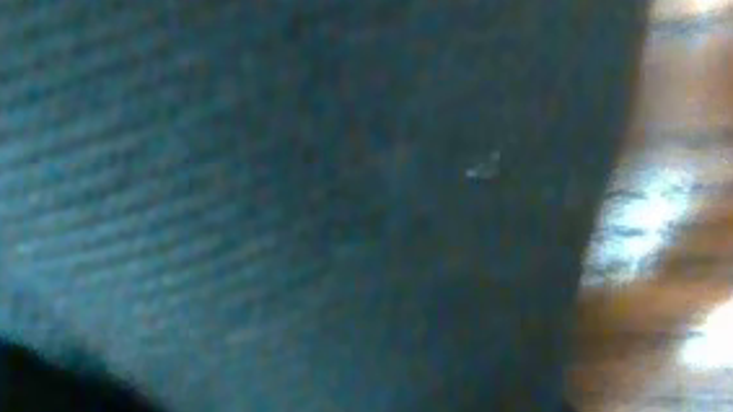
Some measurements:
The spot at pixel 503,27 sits 70 millimetres from the camera.
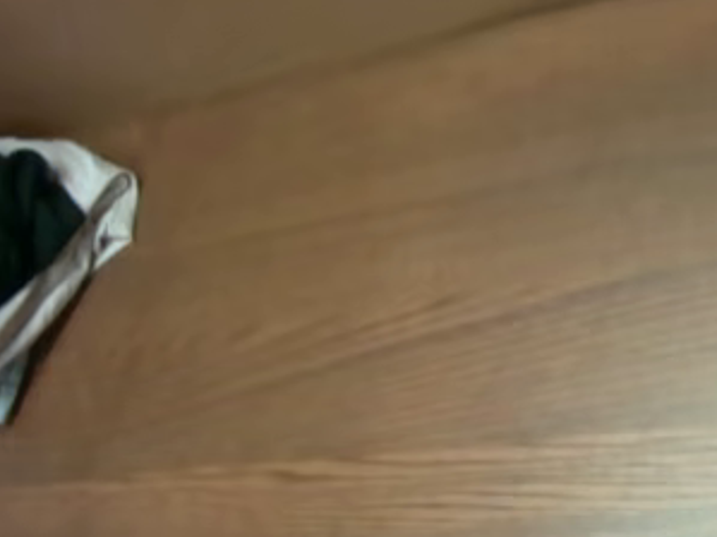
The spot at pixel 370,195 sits 690 millimetres from the camera.
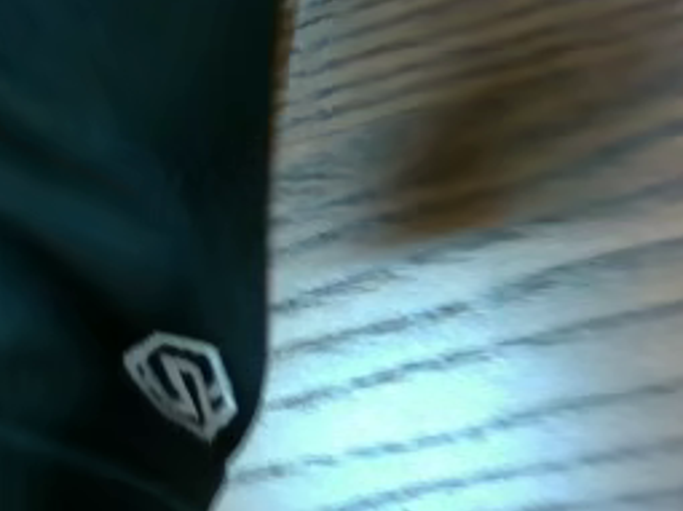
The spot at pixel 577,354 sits 135 millimetres from the camera.
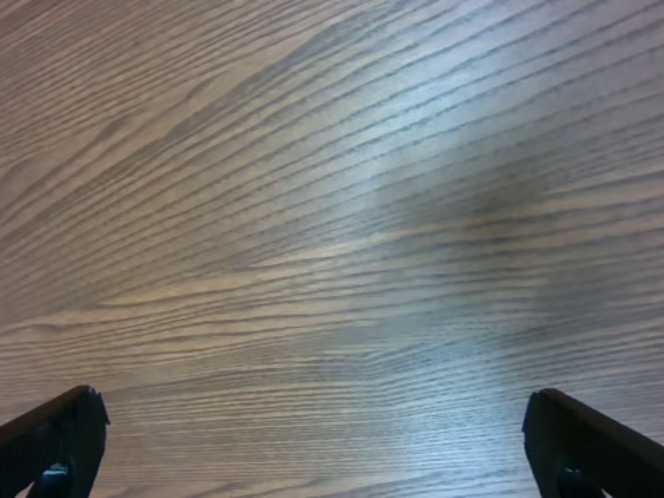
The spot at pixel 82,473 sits 85 millimetres from the camera.
